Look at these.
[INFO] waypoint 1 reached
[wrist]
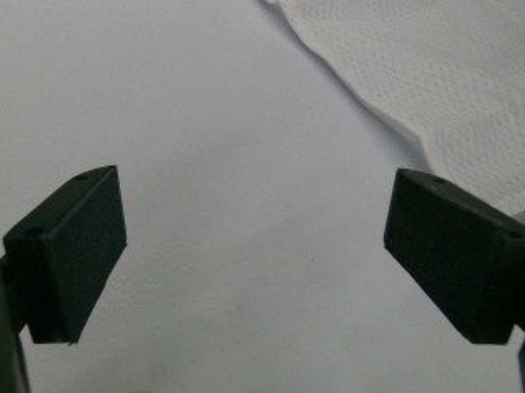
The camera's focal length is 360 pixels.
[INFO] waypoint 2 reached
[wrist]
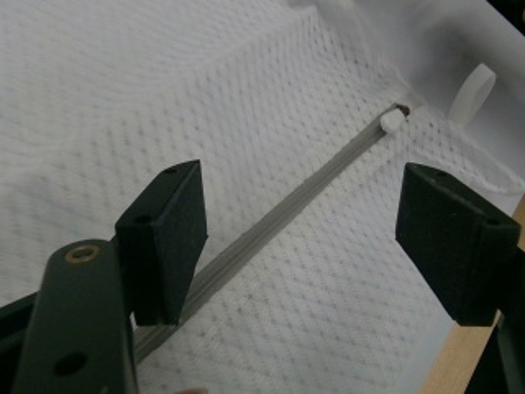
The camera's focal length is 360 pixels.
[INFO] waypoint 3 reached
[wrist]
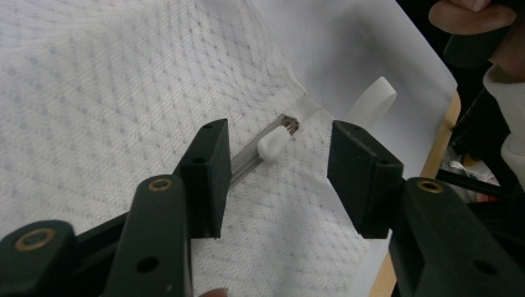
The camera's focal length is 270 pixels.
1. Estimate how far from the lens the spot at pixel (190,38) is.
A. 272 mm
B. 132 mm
B. 132 mm
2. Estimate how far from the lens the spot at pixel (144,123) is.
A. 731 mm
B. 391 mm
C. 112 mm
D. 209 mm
C. 112 mm
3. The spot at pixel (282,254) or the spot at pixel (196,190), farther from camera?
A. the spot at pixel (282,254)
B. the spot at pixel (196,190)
A. the spot at pixel (282,254)
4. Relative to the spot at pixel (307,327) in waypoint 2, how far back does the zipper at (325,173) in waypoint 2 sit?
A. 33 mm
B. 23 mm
A. 33 mm
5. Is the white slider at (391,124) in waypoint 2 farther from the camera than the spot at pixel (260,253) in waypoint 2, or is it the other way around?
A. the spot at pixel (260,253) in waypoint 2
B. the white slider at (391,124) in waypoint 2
B. the white slider at (391,124) in waypoint 2
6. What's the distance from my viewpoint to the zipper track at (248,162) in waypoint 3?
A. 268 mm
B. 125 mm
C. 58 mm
B. 125 mm
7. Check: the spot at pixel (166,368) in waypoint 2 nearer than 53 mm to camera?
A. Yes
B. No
B. No
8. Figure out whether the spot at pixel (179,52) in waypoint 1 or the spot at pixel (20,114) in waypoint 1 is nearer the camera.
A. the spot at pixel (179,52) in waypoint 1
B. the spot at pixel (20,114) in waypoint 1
B. the spot at pixel (20,114) in waypoint 1
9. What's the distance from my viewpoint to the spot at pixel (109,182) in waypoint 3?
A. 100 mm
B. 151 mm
A. 100 mm
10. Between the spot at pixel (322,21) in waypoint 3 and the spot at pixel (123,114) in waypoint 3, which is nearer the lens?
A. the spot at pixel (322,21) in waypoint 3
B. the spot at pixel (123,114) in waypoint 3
B. the spot at pixel (123,114) in waypoint 3
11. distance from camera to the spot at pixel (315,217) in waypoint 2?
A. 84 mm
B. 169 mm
B. 169 mm
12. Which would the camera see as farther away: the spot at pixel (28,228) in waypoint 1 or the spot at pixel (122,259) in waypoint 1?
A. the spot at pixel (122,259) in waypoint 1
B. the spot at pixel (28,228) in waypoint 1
A. the spot at pixel (122,259) in waypoint 1
